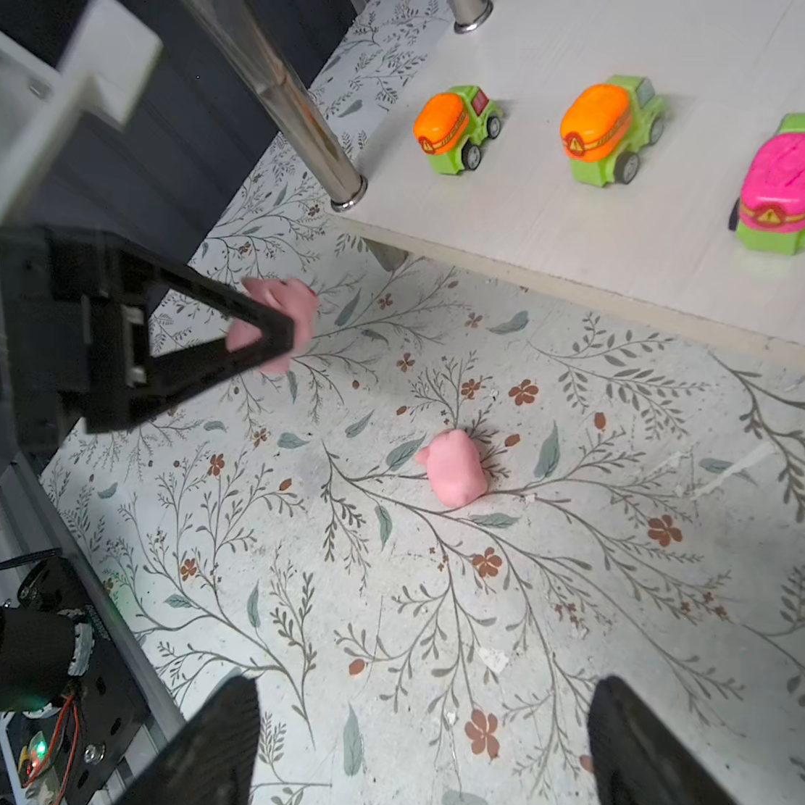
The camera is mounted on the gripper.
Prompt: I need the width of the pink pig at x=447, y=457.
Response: 3.0 centimetres

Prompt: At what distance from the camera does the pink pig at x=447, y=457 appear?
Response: 26.8 centimetres

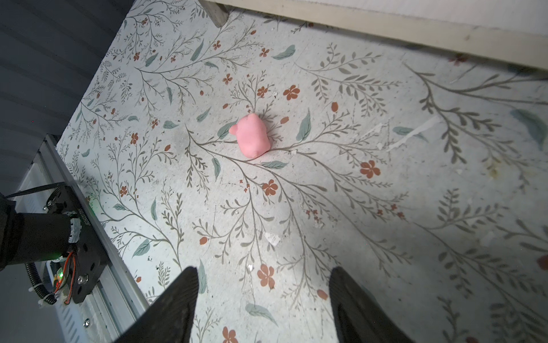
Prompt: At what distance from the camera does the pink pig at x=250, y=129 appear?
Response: 18.3 centimetres

